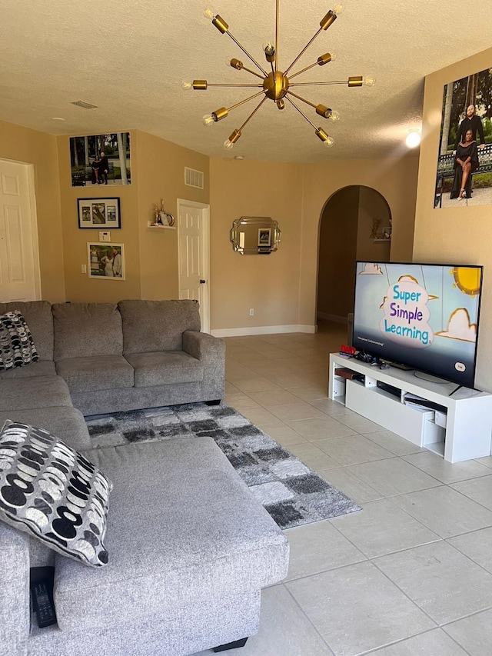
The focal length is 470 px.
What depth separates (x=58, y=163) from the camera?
223 inches

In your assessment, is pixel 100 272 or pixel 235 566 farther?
pixel 100 272

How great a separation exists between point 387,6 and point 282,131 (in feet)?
8.92

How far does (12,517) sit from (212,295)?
19.6 ft

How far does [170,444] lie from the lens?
7.34 ft

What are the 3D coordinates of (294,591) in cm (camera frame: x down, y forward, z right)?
(107, 192, 20)

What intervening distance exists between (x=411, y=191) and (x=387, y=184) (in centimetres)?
40

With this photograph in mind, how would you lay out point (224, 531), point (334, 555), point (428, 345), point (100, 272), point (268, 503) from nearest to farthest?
point (224, 531) < point (334, 555) < point (268, 503) < point (428, 345) < point (100, 272)

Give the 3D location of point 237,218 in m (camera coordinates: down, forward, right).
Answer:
(-1.65, 7.09, -0.12)

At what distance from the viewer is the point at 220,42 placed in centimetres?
306

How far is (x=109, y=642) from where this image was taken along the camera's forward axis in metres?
1.41

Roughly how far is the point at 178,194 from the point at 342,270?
378cm

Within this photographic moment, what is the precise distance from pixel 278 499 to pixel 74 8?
2.98 m

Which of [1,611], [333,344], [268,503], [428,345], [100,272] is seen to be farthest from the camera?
[333,344]

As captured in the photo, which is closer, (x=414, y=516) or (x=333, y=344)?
(x=414, y=516)

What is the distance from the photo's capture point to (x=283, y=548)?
1.55m

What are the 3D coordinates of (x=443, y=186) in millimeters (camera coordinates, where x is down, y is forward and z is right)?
(-1038, 3475, 1448)

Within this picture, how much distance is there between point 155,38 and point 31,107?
2.09 m

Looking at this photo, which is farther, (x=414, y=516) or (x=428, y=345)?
(x=428, y=345)

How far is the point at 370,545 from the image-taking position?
2.21 meters

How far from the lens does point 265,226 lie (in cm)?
722

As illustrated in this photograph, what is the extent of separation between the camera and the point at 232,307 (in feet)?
23.9

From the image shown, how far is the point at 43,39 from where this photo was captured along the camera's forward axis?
308 centimetres
